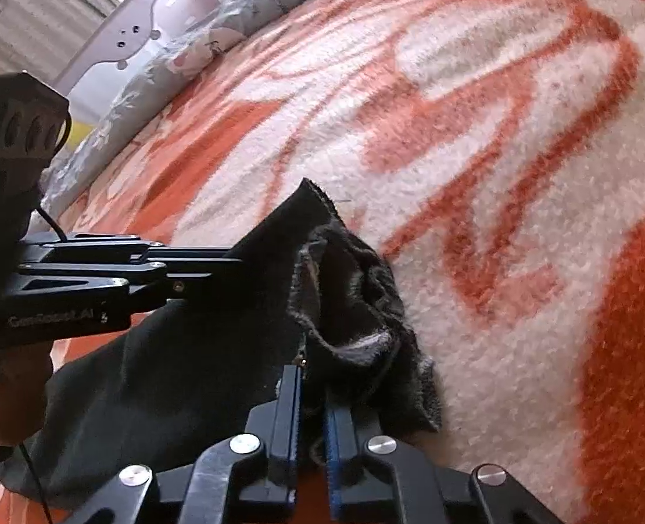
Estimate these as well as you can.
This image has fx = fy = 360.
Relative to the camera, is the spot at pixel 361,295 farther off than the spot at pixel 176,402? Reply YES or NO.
NO
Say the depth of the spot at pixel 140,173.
About 25.6 inches
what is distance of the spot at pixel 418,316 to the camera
About 5.7 inches
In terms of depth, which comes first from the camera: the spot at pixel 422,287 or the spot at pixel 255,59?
The spot at pixel 422,287
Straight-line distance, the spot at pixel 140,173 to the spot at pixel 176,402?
About 24.1 inches
